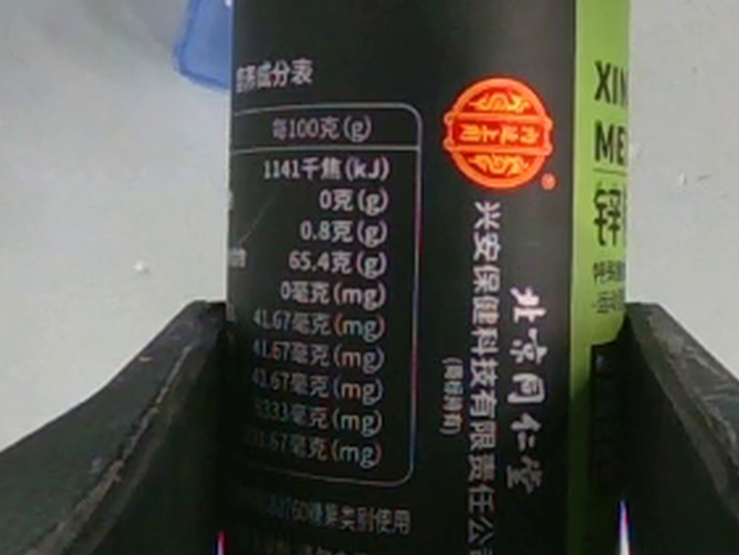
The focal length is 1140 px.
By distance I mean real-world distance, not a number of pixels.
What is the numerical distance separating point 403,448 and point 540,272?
2.3 cm

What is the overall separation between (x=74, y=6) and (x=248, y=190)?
0.14m

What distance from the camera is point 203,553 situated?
12.8 cm

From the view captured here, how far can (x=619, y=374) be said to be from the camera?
13.1 centimetres

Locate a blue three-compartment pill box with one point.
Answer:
[211, 32]

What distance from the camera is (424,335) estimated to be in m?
0.12

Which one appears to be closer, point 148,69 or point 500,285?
point 500,285

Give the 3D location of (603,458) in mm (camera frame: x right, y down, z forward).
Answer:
(27, 20, 128)

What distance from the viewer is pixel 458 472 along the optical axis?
12.0 centimetres

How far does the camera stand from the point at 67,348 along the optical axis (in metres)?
0.25

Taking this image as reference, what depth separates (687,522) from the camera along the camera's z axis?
109mm

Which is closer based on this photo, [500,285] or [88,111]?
[500,285]

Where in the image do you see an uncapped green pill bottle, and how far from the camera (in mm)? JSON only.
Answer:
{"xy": [432, 214], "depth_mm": 118}

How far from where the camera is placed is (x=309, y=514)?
12.4cm

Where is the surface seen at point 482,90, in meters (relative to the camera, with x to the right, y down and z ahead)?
(0.012, -0.020, 0.118)

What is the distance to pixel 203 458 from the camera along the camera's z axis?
0.414 ft

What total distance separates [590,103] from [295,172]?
33mm

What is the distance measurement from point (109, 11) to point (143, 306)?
6.6 centimetres
